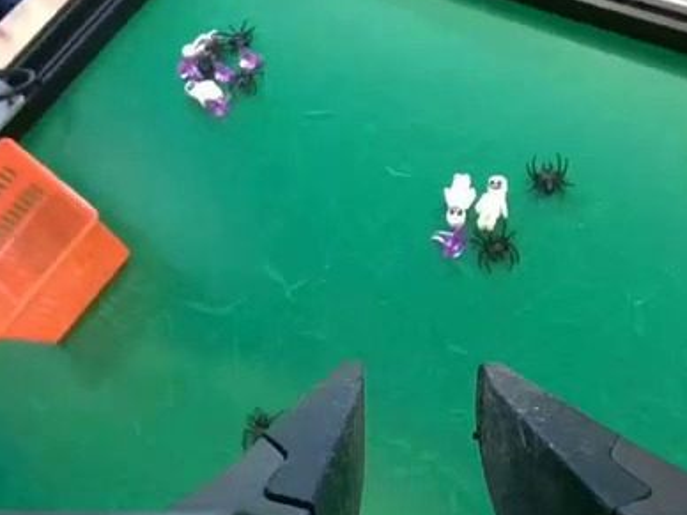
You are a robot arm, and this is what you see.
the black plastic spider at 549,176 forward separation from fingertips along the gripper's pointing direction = 27.2 cm
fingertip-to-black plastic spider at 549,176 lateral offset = 9.8 cm to the right
